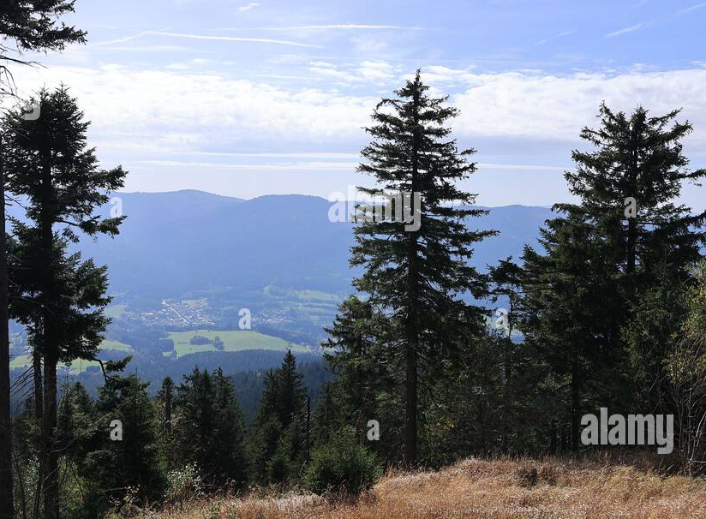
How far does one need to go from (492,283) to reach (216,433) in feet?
124

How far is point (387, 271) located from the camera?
2396 centimetres

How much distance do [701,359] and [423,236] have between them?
10897mm

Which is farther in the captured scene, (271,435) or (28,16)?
(271,435)

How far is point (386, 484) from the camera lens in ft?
55.5

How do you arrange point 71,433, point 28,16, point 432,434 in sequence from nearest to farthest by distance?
1. point 28,16
2. point 71,433
3. point 432,434

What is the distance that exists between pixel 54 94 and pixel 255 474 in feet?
155

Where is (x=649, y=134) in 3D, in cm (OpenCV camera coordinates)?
(1301, -550, 2536)

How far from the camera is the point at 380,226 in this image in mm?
23843

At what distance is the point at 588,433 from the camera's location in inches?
975

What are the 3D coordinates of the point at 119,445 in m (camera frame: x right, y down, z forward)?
(-10.52, 8.43, 27.38)

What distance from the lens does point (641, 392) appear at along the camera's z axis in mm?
22369

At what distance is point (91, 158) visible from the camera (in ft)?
70.4

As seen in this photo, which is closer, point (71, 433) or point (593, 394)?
point (71, 433)

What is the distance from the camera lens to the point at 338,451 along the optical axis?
44.4 ft

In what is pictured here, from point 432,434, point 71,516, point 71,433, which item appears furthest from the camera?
point 432,434

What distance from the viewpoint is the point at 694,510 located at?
10317 mm

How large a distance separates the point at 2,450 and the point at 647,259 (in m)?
24.9

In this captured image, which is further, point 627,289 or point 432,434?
point 432,434

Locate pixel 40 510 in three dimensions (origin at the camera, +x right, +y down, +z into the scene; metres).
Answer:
(-14.13, 11.38, 27.67)

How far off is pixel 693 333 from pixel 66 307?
20.3 meters

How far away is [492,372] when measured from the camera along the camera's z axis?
1238 inches

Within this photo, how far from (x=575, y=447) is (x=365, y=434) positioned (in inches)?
391
